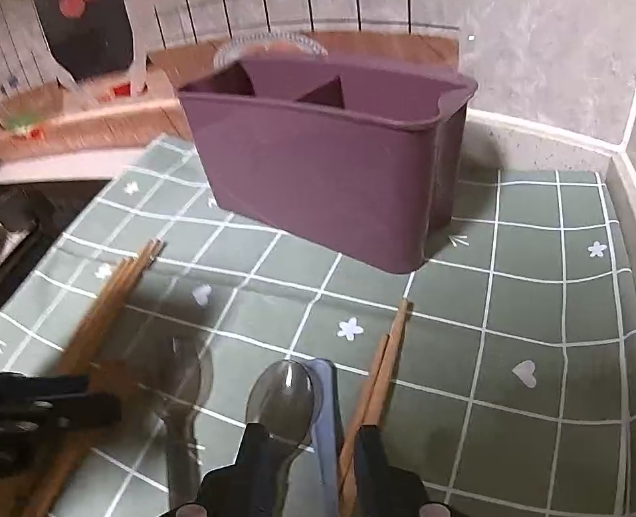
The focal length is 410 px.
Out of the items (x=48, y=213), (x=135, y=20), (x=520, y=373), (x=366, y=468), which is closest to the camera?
(x=366, y=468)

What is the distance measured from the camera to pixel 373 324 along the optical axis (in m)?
0.223

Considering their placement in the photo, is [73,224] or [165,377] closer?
[165,377]

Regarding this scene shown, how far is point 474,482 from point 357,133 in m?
0.173

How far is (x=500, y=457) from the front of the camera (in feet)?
0.520

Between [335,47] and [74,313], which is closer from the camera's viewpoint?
[74,313]

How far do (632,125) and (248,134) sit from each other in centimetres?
29.2

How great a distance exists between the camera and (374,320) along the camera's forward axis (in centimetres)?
22.5

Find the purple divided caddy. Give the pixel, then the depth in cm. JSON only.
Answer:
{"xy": [327, 165], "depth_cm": 22.6}

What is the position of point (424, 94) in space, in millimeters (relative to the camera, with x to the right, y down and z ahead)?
(65, -104, 235)

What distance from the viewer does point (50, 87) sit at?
1.454 feet

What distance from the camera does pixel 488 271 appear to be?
0.244 meters

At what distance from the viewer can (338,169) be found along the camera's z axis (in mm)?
223

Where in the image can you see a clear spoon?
[280,405]

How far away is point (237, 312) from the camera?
0.239 m

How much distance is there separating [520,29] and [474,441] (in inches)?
11.14

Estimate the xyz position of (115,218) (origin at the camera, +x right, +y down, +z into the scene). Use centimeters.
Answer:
(-18.1, -4.2, 33.6)

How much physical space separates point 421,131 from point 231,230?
170 mm

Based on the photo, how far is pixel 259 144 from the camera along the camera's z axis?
0.807 ft
